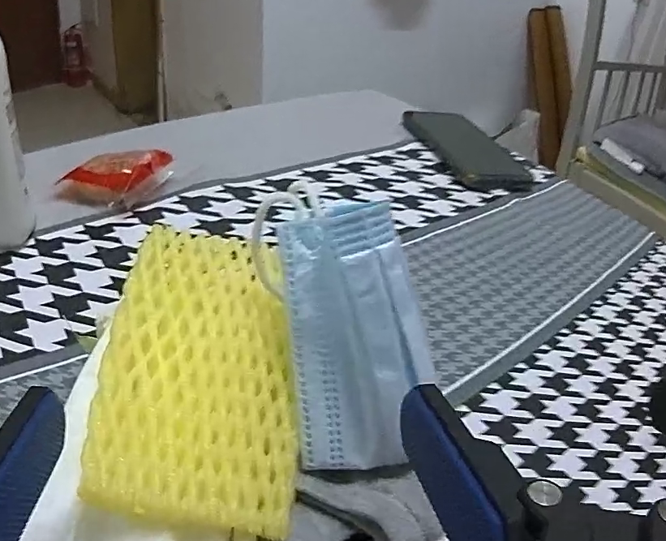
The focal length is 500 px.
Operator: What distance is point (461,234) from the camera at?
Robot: 1 foot
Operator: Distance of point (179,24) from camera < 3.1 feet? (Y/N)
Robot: N
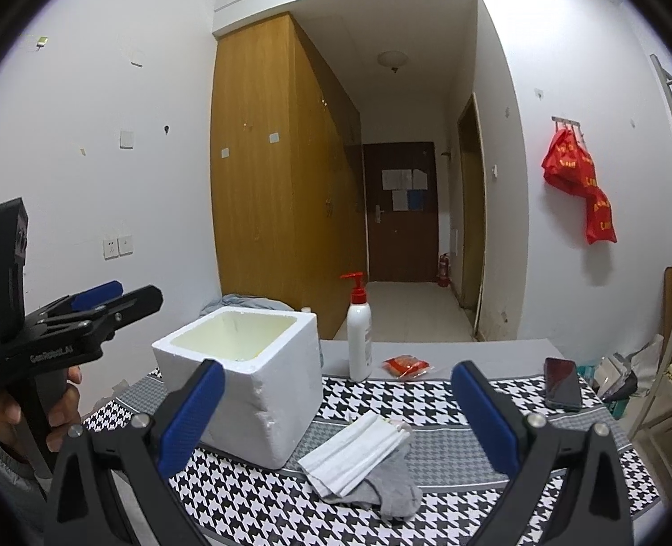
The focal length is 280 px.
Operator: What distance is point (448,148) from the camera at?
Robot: 10 feet
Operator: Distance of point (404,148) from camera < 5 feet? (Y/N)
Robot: N
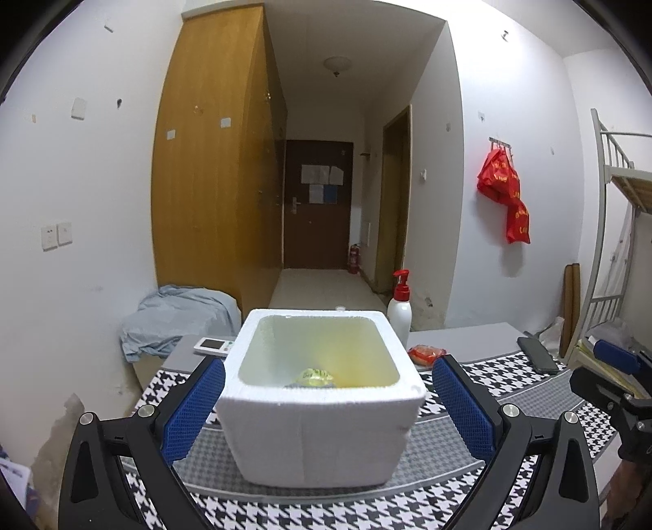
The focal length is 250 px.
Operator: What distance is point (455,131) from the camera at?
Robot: 4 feet
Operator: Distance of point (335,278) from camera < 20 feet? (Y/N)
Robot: Y
